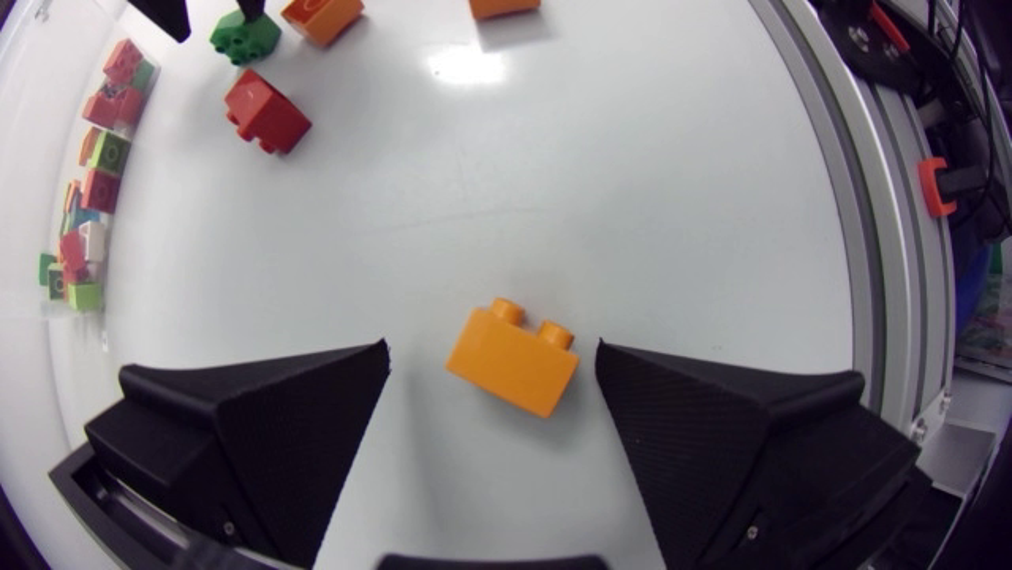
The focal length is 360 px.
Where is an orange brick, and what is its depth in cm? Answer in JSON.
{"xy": [517, 363], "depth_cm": 9.2}
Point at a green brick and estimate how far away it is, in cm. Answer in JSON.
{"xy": [244, 40], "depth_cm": 13.4}
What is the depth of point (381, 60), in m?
0.14
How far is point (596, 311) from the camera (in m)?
0.12
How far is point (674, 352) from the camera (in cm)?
11.6
